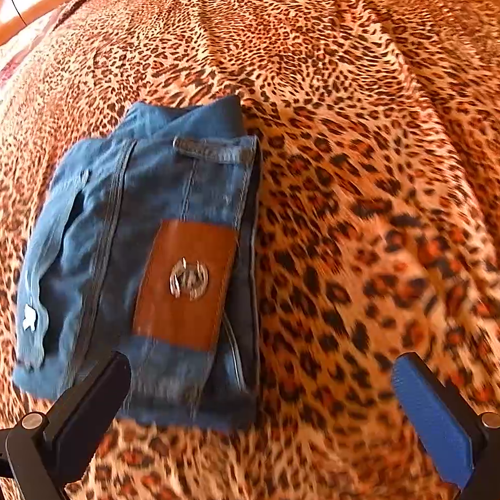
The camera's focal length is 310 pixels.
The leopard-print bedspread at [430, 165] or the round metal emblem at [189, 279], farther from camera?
The leopard-print bedspread
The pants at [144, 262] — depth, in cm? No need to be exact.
19 centimetres
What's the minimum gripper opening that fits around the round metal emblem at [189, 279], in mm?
24 millimetres
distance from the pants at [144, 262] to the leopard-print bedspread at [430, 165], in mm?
227 millimetres
